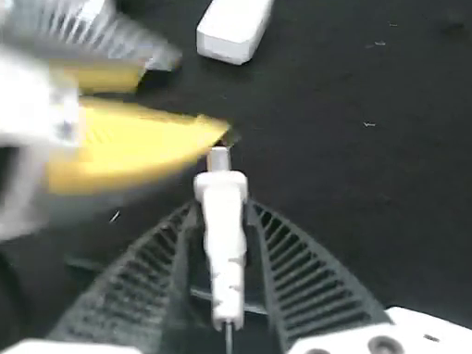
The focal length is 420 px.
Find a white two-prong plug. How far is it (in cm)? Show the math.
Position in the image: (219, 219)
Opposite edges: (220, 147), (220, 330)
Span in the image = 330 - 147 = 183 px
Physical span ≈ 5.3 cm
Depth = focal length × physical span / span in the image = 420 × 5.3 / 183 = 12.2 cm
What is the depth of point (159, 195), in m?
0.208
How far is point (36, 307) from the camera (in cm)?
18.0
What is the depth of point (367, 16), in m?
0.278
